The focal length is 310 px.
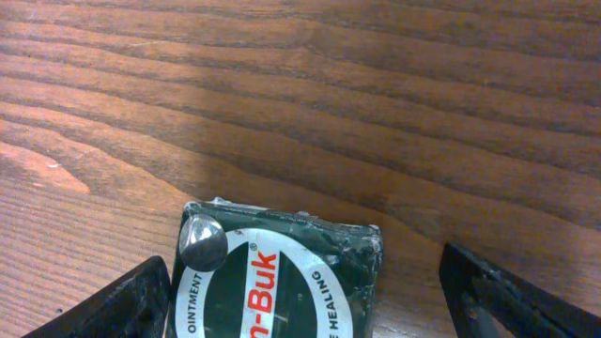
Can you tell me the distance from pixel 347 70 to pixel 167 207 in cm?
8.9

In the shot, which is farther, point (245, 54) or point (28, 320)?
point (28, 320)

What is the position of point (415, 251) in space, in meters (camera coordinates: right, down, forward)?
(0.039, 0.028, 0.100)

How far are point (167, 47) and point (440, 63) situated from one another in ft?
0.357

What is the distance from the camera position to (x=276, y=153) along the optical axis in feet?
0.375

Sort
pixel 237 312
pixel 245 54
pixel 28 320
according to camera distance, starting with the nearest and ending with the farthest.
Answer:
pixel 237 312 → pixel 245 54 → pixel 28 320

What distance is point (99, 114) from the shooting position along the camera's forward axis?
137mm

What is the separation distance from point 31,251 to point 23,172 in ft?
0.125

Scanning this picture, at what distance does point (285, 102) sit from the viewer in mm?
115

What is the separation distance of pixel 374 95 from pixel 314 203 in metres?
0.044

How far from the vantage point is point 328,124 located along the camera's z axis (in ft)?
0.361

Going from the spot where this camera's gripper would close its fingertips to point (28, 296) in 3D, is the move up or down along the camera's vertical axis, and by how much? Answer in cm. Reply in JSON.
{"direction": "down", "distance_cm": 2.5}

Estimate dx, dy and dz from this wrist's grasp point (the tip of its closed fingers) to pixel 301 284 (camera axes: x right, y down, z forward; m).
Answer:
(0.001, -0.002, -0.011)

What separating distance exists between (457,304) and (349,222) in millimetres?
40

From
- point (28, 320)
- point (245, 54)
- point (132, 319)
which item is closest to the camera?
point (132, 319)

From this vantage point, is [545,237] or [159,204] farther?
[159,204]

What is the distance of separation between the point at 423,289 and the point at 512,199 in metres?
0.040

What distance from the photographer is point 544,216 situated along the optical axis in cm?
9.1

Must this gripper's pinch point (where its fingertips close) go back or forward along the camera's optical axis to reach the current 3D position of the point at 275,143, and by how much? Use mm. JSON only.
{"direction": "forward", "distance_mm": 20}

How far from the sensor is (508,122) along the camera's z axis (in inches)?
3.75

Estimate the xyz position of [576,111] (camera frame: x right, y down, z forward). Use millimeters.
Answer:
(84, -17, 91)

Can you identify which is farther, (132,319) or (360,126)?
(360,126)

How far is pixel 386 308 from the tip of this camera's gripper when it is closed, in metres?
0.033

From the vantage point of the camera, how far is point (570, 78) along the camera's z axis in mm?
92

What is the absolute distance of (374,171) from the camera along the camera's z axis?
10.5 centimetres

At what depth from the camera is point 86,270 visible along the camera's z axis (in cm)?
13.4

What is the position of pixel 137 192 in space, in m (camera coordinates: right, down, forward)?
(-0.068, 0.010, 0.129)
